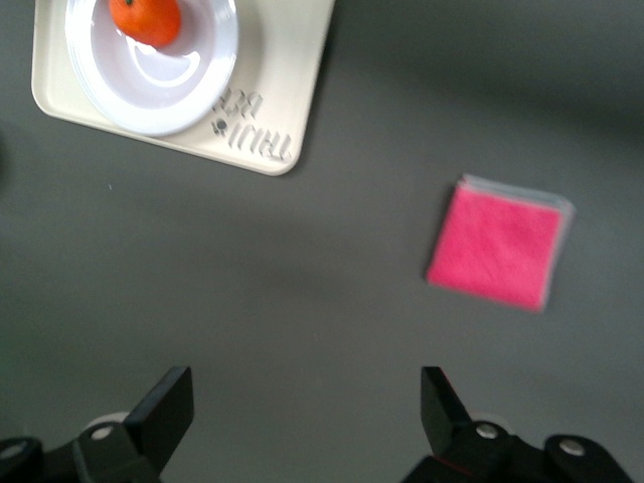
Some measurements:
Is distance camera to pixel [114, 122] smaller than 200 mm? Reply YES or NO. NO
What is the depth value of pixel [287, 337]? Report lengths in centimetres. About 50.2 cm
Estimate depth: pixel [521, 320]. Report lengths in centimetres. About 43.4 cm
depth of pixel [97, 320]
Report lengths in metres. About 0.563 m
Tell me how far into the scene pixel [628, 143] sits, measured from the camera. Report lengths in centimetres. About 38.4 cm
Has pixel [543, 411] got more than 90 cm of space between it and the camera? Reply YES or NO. NO
